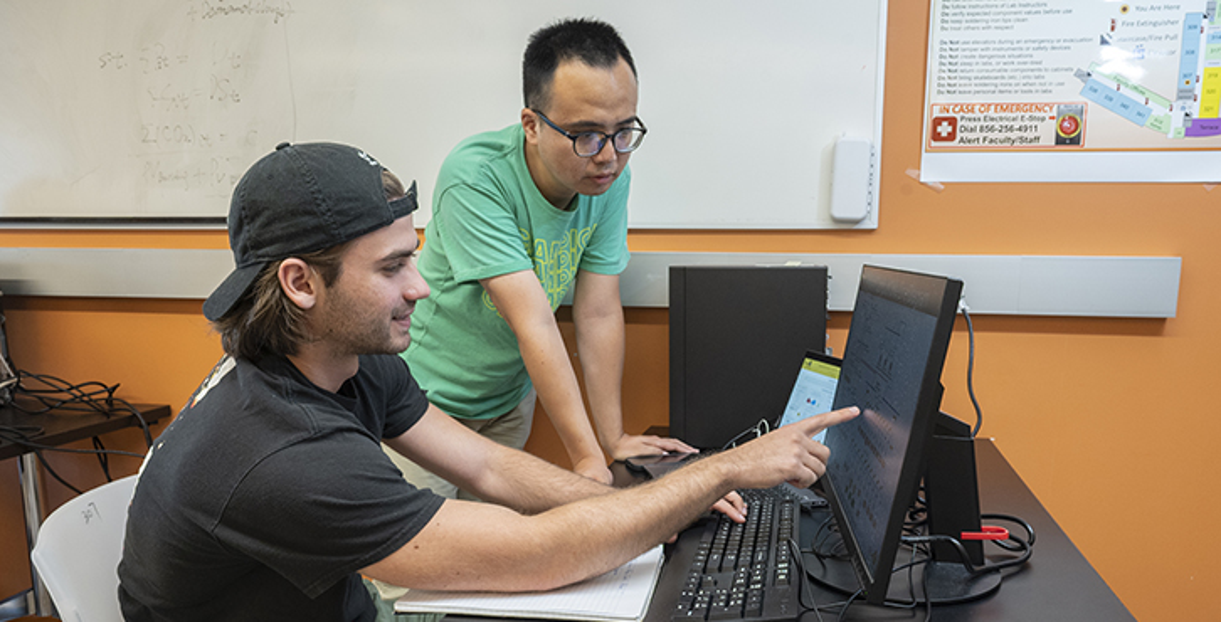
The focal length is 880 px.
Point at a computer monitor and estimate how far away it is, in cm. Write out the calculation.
Position in the image: (887, 414)
Edge pixels: (866, 599), (910, 273)
Size in pixels = sqrt((910 - 866)**2 + (599 - 273)**2) = 329 px
True size ~ 29.4 cm
Distance from the camera = focal length * true size / size in pixels = 880 * 29.4 / 329 = 78.6 cm
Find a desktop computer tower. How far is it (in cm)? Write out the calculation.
Position in the image: (739, 345)
Edge pixels: (683, 439), (784, 266)
Size in pixels = sqrt((784 - 683)**2 + (439 - 266)**2) = 200 px
True size ~ 33.5 cm
Distance from the camera = focal length * true size / size in pixels = 880 * 33.5 / 200 = 147.4 cm
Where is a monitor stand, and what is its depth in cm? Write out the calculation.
Position in the image: (940, 521)
Edge pixels: (895, 602), (974, 441)
Size in pixels = sqrt((974 - 895)**2 + (602 - 441)**2) = 179 px
True size ~ 19.0 cm
Distance from the camera = focal length * true size / size in pixels = 880 * 19.0 / 179 = 93.4 cm
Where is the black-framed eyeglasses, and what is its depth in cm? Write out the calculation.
Position in the image: (601, 138)
Edge pixels: (532, 110), (641, 142)
Size in pixels = sqrt((641 - 532)**2 + (142 - 110)**2) = 114 px
True size ~ 16.2 cm
Distance from the camera = focal length * true size / size in pixels = 880 * 16.2 / 114 = 125.1 cm
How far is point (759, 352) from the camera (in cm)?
146.8
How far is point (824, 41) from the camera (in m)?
1.599
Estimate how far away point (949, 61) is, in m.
1.557
